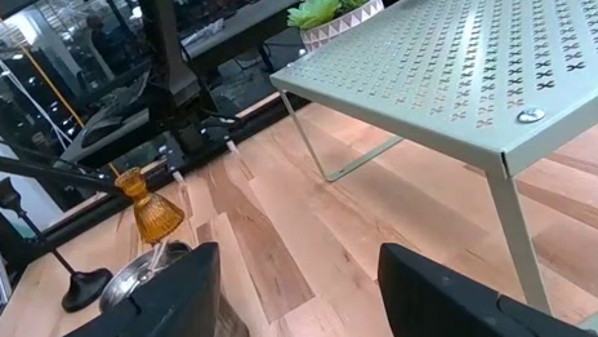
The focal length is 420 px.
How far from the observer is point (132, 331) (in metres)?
0.060

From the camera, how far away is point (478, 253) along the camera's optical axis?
1.034 ft

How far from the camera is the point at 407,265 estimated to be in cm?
9.2

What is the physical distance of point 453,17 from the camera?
345mm

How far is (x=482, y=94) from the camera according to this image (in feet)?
0.688

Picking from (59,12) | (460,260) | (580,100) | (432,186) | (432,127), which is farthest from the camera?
(59,12)

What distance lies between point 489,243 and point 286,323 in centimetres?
16.2

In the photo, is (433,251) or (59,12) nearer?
(433,251)

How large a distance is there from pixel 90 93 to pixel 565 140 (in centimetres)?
364.0

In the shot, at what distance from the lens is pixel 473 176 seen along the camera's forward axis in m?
0.394

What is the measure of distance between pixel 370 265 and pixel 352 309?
0.149 feet

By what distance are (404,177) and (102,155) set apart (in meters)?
0.838

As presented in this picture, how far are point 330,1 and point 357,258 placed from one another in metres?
0.461

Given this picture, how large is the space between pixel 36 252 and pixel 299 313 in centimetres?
59.8

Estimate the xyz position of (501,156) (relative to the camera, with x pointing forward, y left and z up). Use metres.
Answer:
(0.167, -0.076, 0.004)

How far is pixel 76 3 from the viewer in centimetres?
315.4

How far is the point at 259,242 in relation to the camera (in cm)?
45.0

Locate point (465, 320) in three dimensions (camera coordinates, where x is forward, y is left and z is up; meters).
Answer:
(0.072, -0.027, -0.025)

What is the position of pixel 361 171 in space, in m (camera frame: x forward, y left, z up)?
(0.487, -0.069, -0.003)

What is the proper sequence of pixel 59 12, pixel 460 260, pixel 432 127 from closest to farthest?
pixel 432 127
pixel 460 260
pixel 59 12

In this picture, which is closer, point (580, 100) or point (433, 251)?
point (580, 100)

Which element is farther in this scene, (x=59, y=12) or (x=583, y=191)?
(x=59, y=12)

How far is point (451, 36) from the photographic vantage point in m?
0.305
